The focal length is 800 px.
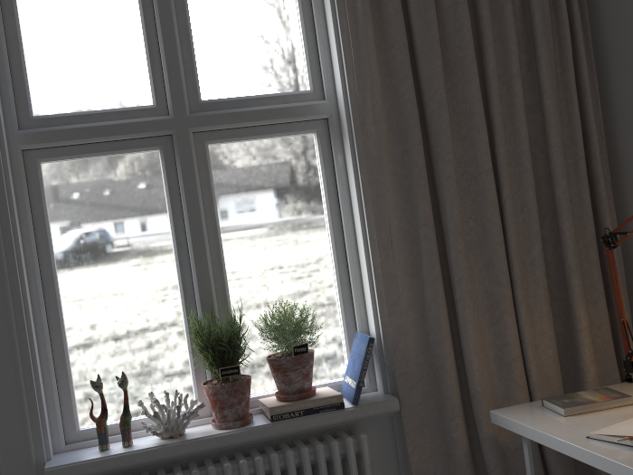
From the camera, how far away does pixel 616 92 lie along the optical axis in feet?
8.85

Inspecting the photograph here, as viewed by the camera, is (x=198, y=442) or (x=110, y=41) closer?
(x=198, y=442)

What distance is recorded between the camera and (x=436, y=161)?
2.53m

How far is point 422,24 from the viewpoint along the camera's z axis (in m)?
2.54

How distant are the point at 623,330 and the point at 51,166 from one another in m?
1.87

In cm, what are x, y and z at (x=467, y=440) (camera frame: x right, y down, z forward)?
(48, 64, 254)

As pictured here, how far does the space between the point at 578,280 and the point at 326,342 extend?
848 mm

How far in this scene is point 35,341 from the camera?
239 centimetres

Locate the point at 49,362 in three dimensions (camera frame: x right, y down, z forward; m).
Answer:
(-0.81, 0.38, 2.43)

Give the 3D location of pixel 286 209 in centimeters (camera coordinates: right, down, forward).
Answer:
(-10, -9, 268)

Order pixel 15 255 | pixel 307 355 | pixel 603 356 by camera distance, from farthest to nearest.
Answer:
pixel 603 356
pixel 307 355
pixel 15 255

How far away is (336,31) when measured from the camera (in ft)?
8.56

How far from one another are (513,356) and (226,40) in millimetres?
1385

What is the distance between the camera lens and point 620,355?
268 cm

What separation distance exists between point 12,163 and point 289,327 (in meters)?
0.98

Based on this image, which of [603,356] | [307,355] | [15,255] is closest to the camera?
[15,255]

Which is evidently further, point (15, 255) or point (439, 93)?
point (439, 93)

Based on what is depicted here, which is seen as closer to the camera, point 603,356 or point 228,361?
point 228,361

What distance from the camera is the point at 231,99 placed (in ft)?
8.59

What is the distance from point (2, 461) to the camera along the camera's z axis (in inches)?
90.7

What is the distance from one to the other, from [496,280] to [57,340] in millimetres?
1393

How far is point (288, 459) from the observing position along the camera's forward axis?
240 centimetres

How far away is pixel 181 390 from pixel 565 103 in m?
1.59
